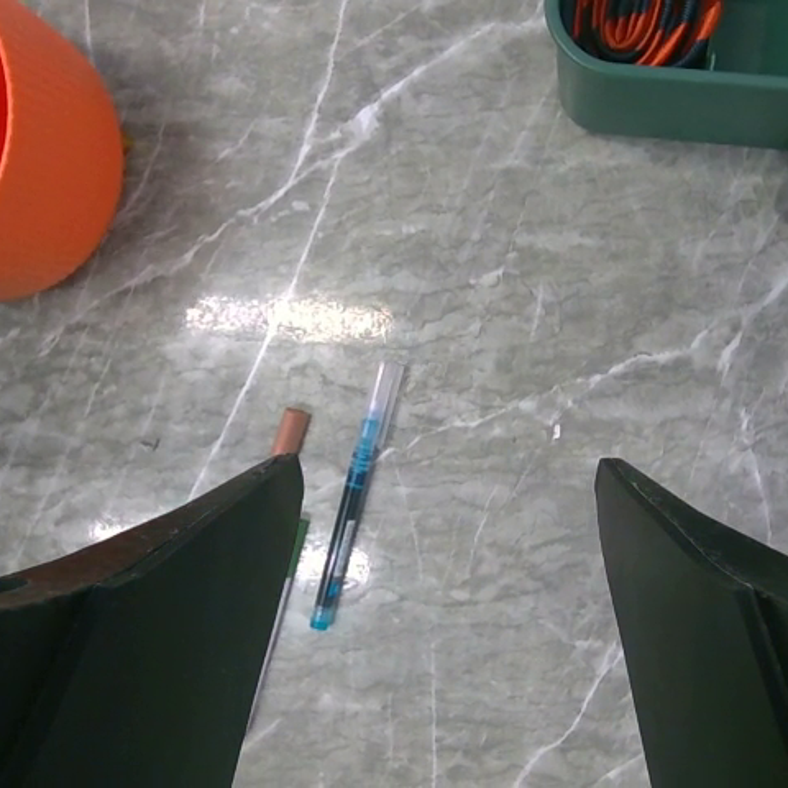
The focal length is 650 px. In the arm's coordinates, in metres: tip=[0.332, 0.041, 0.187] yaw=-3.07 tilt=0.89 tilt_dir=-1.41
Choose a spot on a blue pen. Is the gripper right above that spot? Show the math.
Blue pen: pixel (386, 384)
Where the gripper would land: (498, 431)
Gap right in the picture ~ -0.055 m
Gap up in the picture ~ 0.023 m
Picture right, in the arm's axes = (cos(yaw), sin(yaw)) = (cos(-3.07), sin(-3.07)) = (-0.997, -0.072)
Picture up, in the arm's axes = (-sin(yaw), cos(yaw)) = (0.072, -0.997)
Move = gap right * picture right + gap up * picture up = -0.055 * (-0.997, -0.072) + 0.023 * (0.072, -0.997) = (0.056, -0.019) m
Target = tip + move = (0.332, 0.041) + (0.056, -0.019) = (0.388, 0.022) m
Length of the move = sqrt(0.056**2 + (-0.019)**2) = 0.059 m
Lined up (within 0.02 m)? 0.059 >= 0.02, so no
